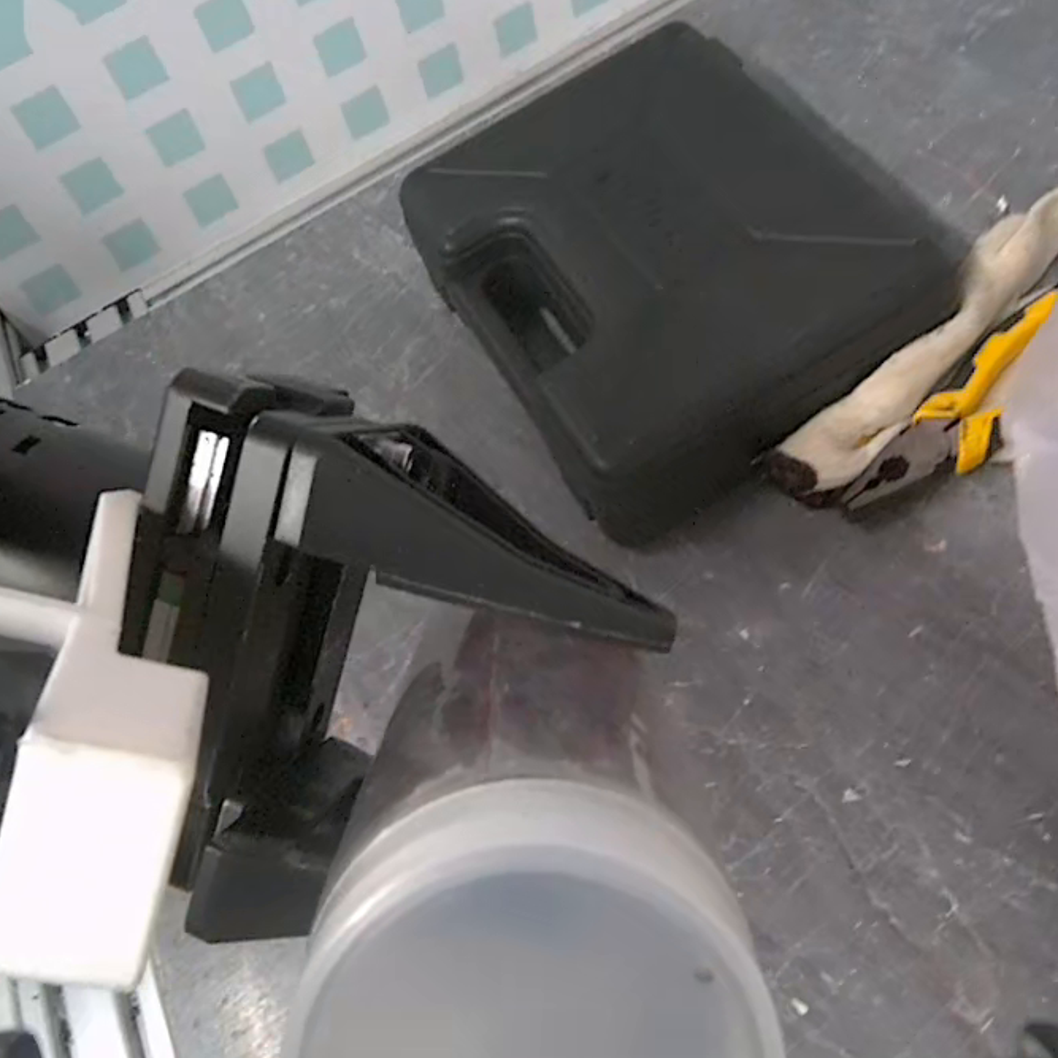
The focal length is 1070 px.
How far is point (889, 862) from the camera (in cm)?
40.4
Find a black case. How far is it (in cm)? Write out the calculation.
Pixel: (686, 265)
Edges: (506, 374), (850, 145)
Size in the image = √((850 - 506)² + (374 - 145)²) = 413 px
Physical size ≈ 19.2 cm
Distance from the camera = focal length × physical size / size in the image = 1070 × 19.2 / 413 = 49.7 cm
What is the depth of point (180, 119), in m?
0.68
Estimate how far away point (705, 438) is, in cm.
45.5
